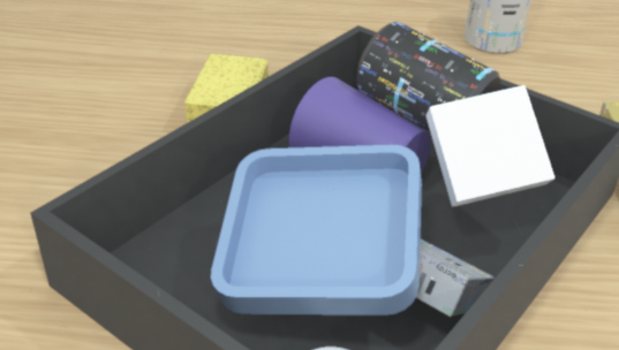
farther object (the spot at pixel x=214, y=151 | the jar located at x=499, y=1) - the jar located at x=499, y=1
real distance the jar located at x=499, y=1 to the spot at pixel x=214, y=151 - 400 millimeters
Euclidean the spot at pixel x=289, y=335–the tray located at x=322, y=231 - 79 millimeters
